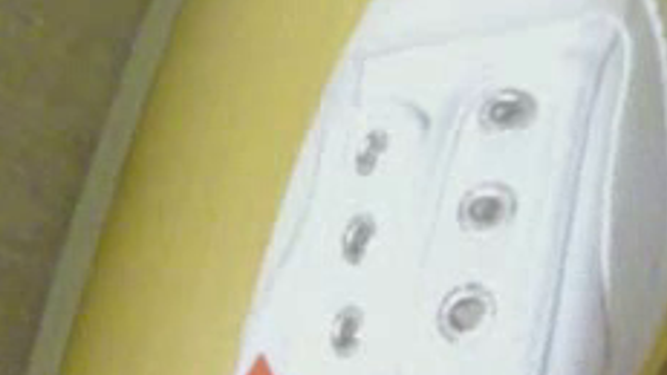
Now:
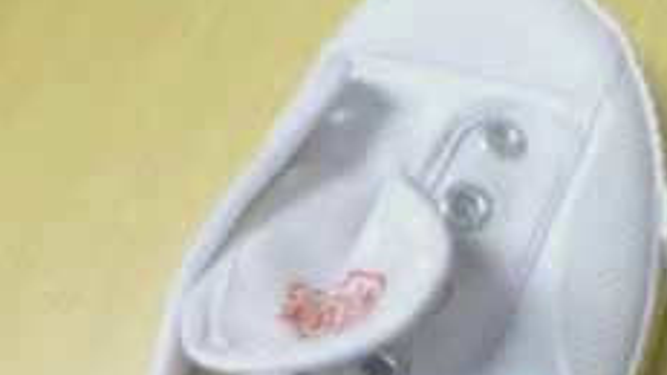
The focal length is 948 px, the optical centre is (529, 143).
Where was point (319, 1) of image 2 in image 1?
out of view
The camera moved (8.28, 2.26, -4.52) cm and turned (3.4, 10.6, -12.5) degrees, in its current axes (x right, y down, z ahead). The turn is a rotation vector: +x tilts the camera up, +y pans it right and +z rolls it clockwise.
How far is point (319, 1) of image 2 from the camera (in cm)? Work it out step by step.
Same point in image 1: out of view, so can't triangulate
Depth by eye ≈ 27.9 cm
